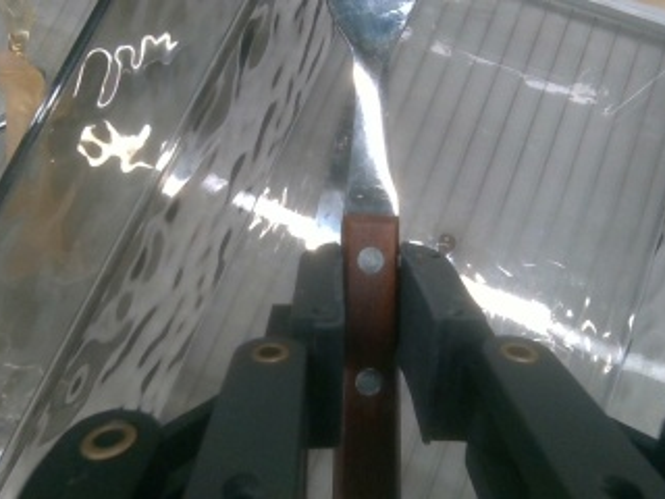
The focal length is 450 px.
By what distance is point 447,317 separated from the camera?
7.2 centimetres

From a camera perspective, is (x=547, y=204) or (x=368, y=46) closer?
(x=368, y=46)

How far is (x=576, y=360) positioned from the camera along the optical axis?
0.17 meters

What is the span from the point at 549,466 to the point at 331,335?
0.116ft

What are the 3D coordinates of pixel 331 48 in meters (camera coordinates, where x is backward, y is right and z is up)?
(-0.190, -0.001, 0.085)

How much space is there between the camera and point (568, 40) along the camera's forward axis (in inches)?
7.56

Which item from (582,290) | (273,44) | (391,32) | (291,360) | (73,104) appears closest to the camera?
(291,360)

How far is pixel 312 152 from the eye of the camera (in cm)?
18.3

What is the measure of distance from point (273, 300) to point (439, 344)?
106 mm

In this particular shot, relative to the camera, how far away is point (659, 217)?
176 mm

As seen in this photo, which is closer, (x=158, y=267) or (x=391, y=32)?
(x=391, y=32)

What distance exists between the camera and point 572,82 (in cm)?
18.8

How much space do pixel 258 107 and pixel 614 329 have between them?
0.15 m

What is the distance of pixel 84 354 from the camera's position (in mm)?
102

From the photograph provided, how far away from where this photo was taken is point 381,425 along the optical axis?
0.09 metres

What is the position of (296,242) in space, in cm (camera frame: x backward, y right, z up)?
(-17.5, -1.4, 0.3)

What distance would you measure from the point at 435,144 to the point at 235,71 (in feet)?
0.30

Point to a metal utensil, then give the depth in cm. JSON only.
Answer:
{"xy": [368, 312], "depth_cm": 8.9}
